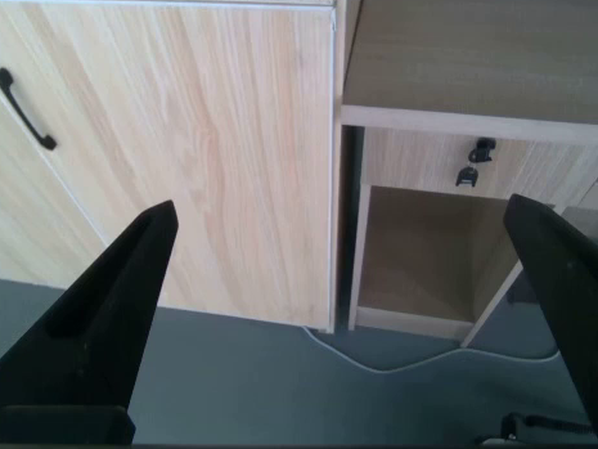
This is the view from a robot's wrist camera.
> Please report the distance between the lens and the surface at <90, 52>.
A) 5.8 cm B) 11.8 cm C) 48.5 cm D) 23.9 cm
C
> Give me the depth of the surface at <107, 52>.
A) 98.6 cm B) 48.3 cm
B
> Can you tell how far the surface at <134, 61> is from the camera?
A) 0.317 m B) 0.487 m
B
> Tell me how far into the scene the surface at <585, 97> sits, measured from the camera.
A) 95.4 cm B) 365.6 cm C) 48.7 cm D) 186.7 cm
C
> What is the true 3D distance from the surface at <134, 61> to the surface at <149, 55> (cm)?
2.3 cm
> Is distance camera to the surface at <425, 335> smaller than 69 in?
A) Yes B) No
A
